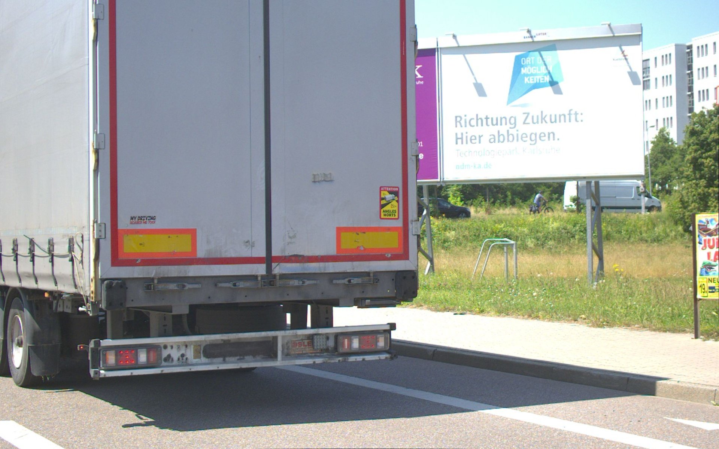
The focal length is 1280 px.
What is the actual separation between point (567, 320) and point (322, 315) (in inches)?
237

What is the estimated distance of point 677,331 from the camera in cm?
1367

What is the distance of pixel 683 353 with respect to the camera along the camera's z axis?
39.9 ft

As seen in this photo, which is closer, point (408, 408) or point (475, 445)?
point (475, 445)

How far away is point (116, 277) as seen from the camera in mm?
8206

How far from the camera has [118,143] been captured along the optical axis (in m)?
8.30

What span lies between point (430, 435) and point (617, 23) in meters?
26.5

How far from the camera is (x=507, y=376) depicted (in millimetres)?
11847

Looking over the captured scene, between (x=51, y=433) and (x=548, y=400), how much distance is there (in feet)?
12.7

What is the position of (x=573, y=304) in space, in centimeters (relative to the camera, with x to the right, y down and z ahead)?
(280, 109, 1661)

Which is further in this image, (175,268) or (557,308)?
(557,308)

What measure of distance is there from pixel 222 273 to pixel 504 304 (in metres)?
8.95

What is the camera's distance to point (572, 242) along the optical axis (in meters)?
73.7

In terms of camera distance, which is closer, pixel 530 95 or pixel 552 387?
pixel 552 387

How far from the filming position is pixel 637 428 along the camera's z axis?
8.85m

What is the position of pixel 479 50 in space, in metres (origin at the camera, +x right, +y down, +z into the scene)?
(3.39, -4.64, 35.43)

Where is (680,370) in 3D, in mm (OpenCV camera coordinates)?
(2776, 1289, 11011)

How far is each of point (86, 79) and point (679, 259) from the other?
5603cm

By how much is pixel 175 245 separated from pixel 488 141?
27468mm

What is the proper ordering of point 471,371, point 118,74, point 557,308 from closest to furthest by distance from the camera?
point 118,74, point 471,371, point 557,308

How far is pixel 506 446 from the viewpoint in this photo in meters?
8.24

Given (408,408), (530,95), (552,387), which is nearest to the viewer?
(408,408)

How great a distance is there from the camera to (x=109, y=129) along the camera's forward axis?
830 cm
